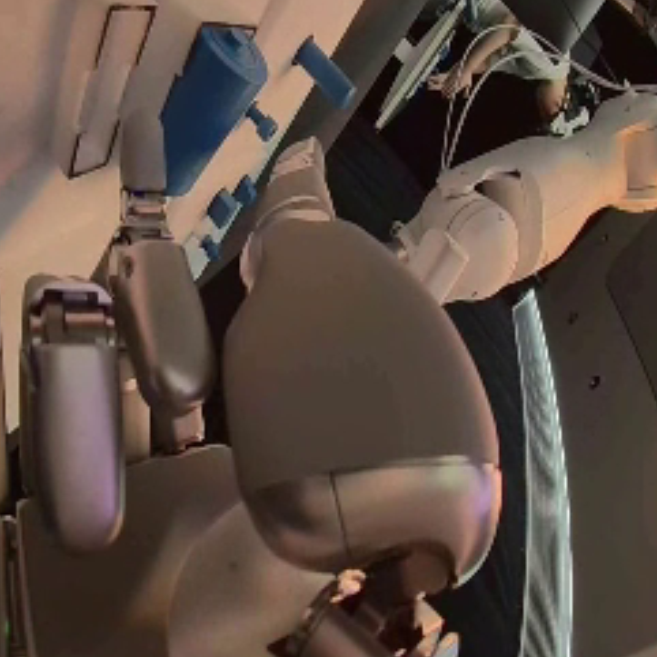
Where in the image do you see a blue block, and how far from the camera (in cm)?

(211, 102), 11.0 centimetres

